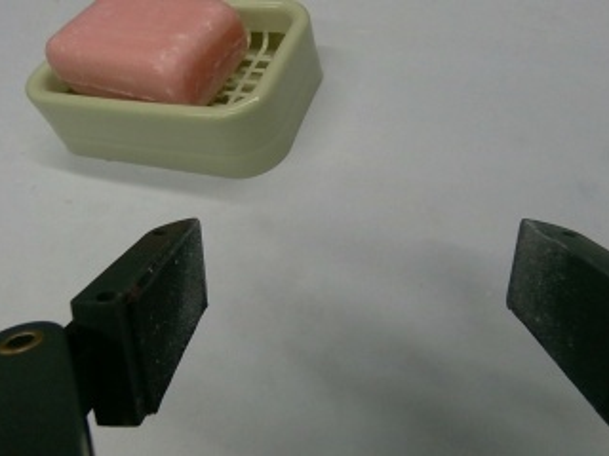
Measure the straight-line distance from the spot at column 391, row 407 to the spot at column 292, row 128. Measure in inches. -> 4.7
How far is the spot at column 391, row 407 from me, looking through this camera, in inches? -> 4.7
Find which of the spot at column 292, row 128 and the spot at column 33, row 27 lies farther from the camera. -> spot at column 33, row 27
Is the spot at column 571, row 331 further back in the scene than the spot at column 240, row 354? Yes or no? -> no
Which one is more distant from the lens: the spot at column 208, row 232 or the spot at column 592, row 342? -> spot at column 208, row 232
